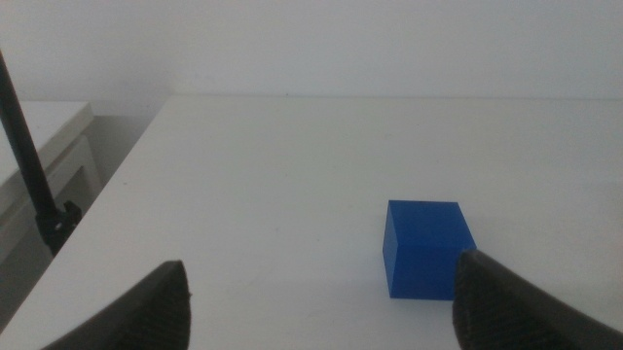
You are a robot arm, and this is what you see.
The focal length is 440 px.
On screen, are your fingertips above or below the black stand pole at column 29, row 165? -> below
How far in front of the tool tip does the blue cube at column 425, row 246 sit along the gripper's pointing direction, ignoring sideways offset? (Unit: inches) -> 5.8
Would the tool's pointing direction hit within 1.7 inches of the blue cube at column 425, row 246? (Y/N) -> N
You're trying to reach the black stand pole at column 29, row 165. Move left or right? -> left
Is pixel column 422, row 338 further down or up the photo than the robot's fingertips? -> down
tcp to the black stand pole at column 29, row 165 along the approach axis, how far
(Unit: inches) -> 11.2
